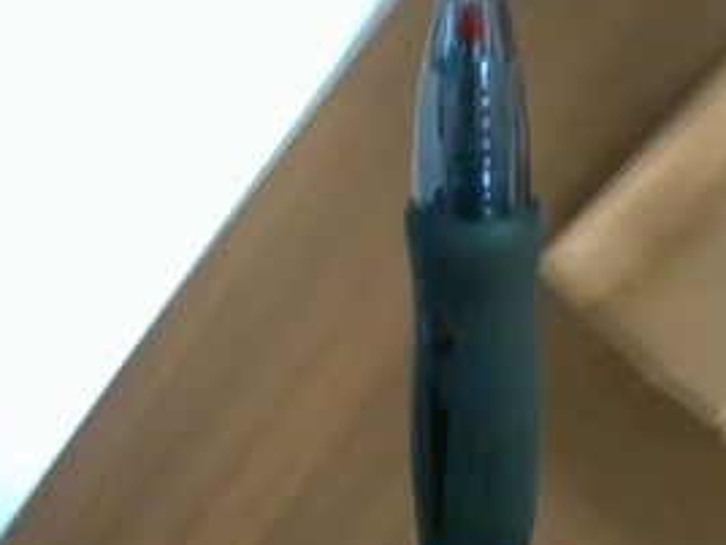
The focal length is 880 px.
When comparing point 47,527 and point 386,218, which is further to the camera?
point 47,527

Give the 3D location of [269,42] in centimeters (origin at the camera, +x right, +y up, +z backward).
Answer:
(-5.0, 13.0, -51.2)

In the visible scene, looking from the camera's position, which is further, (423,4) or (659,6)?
(423,4)

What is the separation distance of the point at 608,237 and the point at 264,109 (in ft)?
0.718

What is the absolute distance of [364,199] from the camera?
551mm

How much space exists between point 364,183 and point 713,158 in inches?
8.29

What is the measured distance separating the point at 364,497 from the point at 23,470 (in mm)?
228

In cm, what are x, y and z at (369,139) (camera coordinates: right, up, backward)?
(0.6, 8.3, -56.1)

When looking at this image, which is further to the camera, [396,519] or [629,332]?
[396,519]

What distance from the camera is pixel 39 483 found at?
59.7cm

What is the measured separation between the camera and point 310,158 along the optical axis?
57.5cm

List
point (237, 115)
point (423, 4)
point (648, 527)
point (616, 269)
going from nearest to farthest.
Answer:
1. point (648, 527)
2. point (616, 269)
3. point (237, 115)
4. point (423, 4)

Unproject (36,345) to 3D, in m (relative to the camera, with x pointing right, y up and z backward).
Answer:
(-0.183, -0.042, -0.532)

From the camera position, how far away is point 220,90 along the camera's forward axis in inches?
20.03

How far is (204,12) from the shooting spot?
1.530ft

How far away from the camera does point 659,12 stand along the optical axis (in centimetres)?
50.2

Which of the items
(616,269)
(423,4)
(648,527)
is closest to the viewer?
(648,527)

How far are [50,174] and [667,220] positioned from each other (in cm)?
32.3

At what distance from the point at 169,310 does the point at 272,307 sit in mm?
75

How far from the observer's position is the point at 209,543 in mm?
535

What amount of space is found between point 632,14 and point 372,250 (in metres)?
0.210

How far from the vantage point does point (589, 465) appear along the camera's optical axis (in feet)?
1.487

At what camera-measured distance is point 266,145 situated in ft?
1.857
